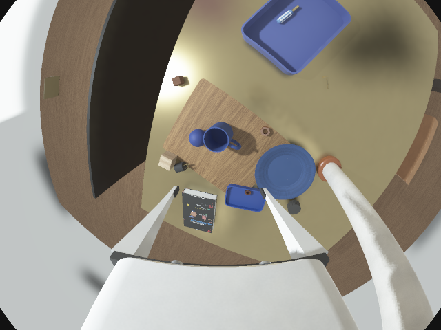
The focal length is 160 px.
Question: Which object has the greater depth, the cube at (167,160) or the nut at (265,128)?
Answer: The cube.

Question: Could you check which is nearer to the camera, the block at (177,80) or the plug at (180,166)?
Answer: The block.

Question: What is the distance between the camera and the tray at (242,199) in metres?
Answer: ~0.592 m.

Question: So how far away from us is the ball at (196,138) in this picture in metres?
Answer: ~0.471 m.

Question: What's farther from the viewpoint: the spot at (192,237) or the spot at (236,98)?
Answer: The spot at (192,237).

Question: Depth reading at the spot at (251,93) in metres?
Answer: ~0.435 m.

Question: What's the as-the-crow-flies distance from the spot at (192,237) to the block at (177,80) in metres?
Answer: ~2.206 m.

